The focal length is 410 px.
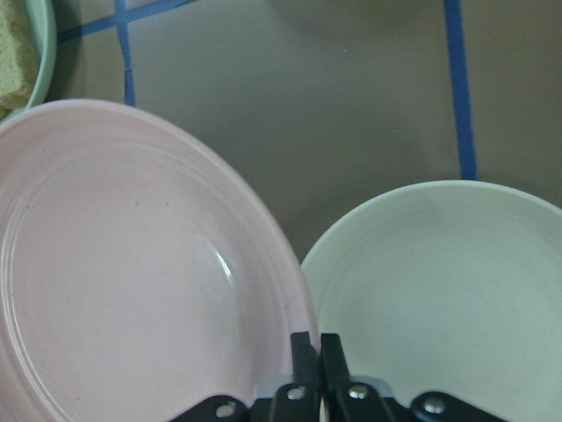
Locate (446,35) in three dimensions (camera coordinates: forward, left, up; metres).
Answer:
(0.261, -0.105, 0.113)

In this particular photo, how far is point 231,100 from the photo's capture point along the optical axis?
0.304 m

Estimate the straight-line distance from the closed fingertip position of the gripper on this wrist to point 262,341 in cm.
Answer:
2.6

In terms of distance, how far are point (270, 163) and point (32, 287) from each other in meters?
0.166

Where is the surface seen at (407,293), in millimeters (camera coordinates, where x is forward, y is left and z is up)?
(264, -81, -52)

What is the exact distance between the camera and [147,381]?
0.195 metres

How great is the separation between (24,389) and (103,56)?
25.4 cm

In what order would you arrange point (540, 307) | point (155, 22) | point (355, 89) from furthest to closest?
point (155, 22) > point (355, 89) > point (540, 307)

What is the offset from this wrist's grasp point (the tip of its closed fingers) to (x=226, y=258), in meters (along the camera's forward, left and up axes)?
(0.020, 0.037, 0.037)

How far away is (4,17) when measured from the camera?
334mm

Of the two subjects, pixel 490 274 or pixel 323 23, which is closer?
pixel 490 274

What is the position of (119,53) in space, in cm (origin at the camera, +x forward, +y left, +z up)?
(33.1, 13.3, 13.0)

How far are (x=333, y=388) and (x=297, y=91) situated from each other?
0.715ft

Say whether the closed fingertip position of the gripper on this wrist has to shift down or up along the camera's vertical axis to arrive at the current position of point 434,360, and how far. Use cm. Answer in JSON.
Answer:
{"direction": "down", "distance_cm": 3.7}

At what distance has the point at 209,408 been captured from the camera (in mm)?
105

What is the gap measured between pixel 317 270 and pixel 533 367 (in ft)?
0.464

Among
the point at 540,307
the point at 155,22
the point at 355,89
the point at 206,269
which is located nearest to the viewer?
the point at 206,269

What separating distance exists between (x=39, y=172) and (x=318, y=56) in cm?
19.0

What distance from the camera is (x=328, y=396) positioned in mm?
125

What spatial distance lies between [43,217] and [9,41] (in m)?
0.223

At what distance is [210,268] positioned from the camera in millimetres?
184

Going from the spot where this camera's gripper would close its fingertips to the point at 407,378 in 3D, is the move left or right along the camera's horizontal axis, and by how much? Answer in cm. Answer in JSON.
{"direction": "right", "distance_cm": 6.9}

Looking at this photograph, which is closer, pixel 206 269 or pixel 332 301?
pixel 206 269

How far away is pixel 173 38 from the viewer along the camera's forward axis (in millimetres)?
317

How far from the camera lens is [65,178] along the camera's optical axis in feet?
0.624

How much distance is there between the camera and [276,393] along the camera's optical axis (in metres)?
0.115
